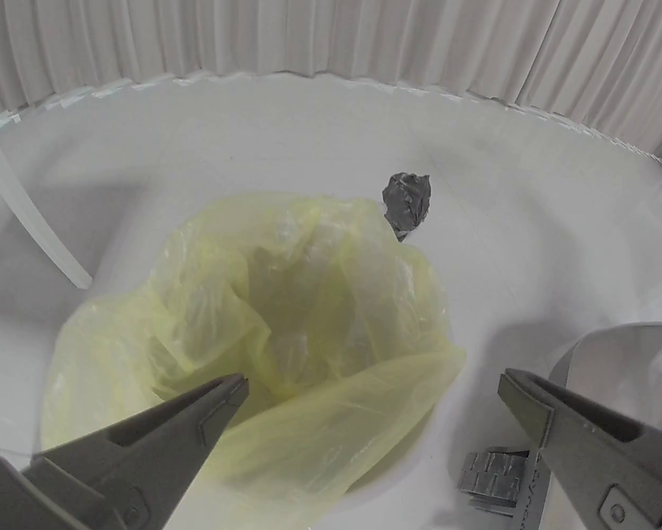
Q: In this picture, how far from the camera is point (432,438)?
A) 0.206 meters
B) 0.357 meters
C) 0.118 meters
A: B)
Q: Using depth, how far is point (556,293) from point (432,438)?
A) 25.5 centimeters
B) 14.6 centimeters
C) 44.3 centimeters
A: C)
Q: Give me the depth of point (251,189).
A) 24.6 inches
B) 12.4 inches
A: A)
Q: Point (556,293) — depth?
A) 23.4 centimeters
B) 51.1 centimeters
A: B)
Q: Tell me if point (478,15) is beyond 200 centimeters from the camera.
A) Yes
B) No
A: B)
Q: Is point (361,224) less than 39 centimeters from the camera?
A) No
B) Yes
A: B)
